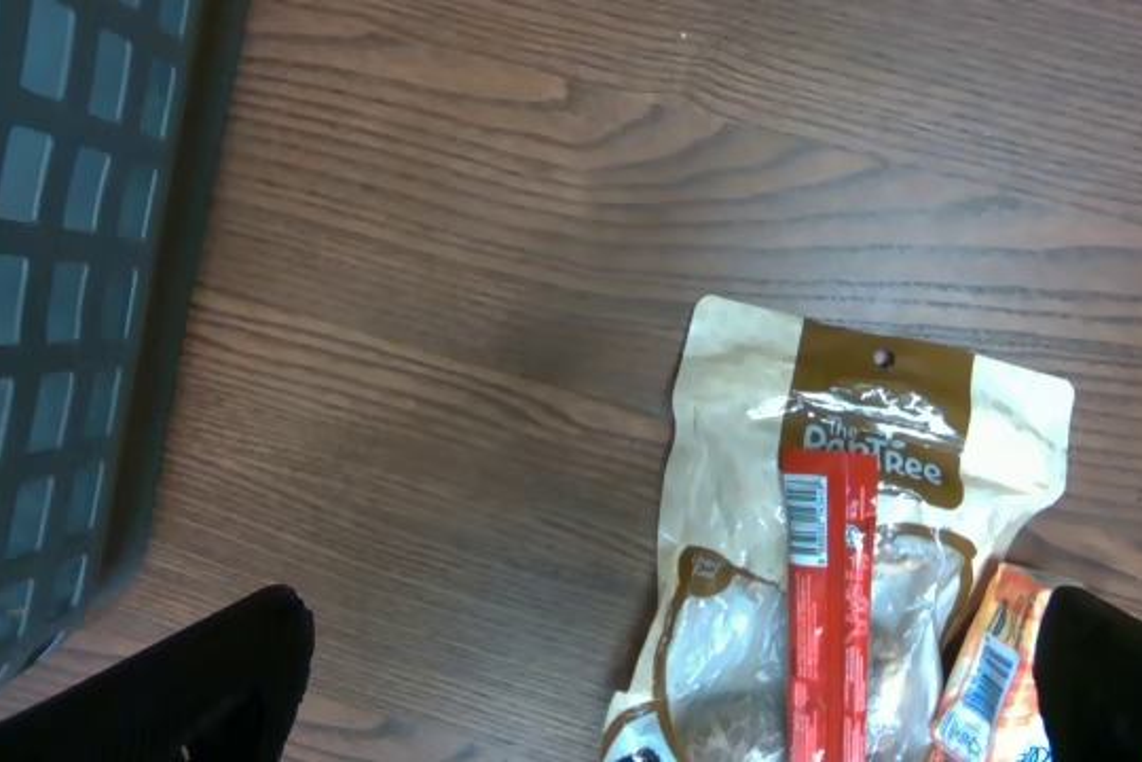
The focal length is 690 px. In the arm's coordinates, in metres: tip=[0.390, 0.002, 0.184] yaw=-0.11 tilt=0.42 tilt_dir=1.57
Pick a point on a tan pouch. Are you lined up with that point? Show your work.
Tan pouch: at (789, 384)
Going straight down, the gripper lands at: (681, 450)
Offset right in the picture ≈ 0.041 m
Offset up in the picture ≈ 0.027 m
Picture right, in the arm's axes = (cos(yaw), sin(yaw)) = (cos(-0.11), sin(-0.11)) = (0.994, -0.110)
Picture up, in the arm's axes = (-sin(yaw), cos(yaw)) = (0.110, 0.994)
Move = offset right × picture right + offset up × picture up = 0.041 × (0.994, -0.110) + 0.027 × (0.110, 0.994) = (0.044, 0.022) m
Target = tip + move = (0.390, 0.002) + (0.044, 0.022) = (0.434, 0.024) m
Distance to move = √(0.044² + 0.022²) = 0.049 m
Lined up (within 0.02 m)? 0.049 ≥ 0.02, so no
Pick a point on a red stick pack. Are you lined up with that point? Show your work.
Red stick pack: at (825, 477)
Going straight down, the gripper lands at: (681, 450)
Offset right in the picture ≈ 0.052 m
Offset up in the picture ≈ -0.005 m
Picture right, in the arm's axes = (cos(yaw), sin(yaw)) = (cos(-0.11), sin(-0.11)) = (0.994, -0.110)
Picture up, in the arm's axes = (-sin(yaw), cos(yaw)) = (0.110, 0.994)
Move = offset right × picture right + offset up × picture up = 0.052 × (0.994, -0.110) + (-0.005) × (0.110, 0.994) = (0.051, -0.011) m
Target = tip + move = (0.390, 0.002) + (0.051, -0.011) = (0.441, -0.009) m
Distance to move = √(0.051² + (-0.011)²) = 0.052 m
Lined up (within 0.02 m)? 0.052 ≥ 0.02, so no
